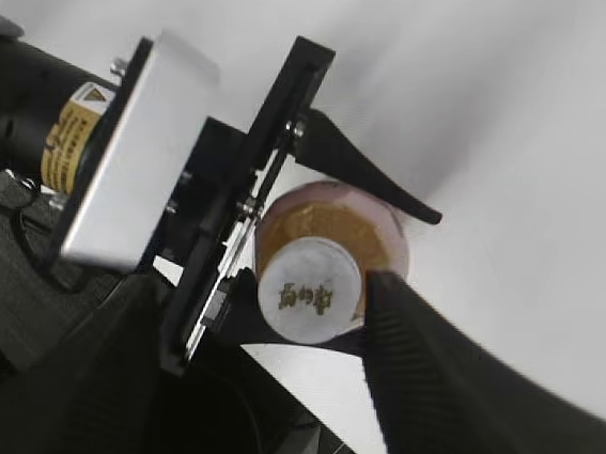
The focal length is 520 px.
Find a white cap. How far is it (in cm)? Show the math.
Pixel: (310, 282)
Edge pixels: (310, 237), (310, 343)
Apparent span = 343 - 237 = 106 px
Physical span ≈ 3.2 cm
Depth = focal length × physical span / apparent span = 520 × 3.2 / 106 = 15.7 cm
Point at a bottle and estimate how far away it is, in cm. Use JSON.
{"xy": [317, 303], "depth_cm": 15.2}
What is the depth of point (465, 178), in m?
0.349
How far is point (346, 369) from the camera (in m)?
0.373
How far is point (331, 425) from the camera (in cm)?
37.8
